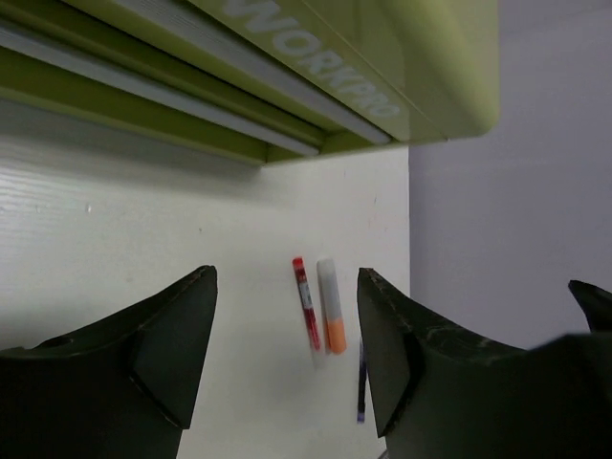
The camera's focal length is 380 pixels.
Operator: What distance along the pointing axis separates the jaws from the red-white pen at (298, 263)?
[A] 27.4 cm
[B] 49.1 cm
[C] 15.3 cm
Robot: [C]
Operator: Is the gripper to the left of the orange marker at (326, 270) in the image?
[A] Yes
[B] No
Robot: [A]
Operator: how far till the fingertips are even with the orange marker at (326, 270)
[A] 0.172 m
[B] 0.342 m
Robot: [A]
